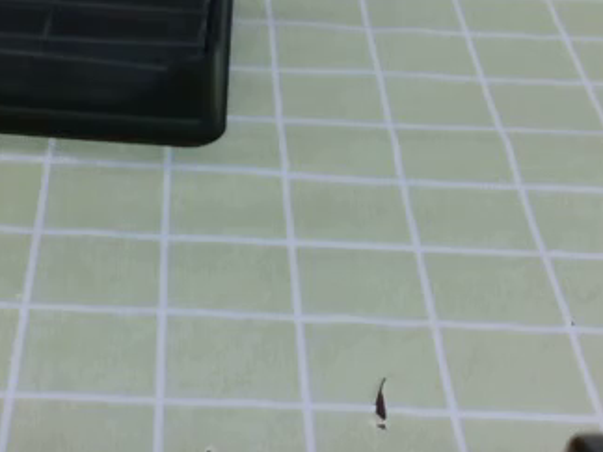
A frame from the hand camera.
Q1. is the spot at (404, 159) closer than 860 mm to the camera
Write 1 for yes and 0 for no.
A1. 1

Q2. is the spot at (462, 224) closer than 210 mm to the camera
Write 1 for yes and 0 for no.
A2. 0

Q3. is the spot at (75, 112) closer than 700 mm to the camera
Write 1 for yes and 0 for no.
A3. 1

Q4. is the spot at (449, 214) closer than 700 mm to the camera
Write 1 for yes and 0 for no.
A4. 1

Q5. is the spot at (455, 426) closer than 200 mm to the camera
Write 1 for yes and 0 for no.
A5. 0

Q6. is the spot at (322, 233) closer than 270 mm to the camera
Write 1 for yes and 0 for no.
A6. 0

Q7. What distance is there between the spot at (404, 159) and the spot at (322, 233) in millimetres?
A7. approximately 66 mm

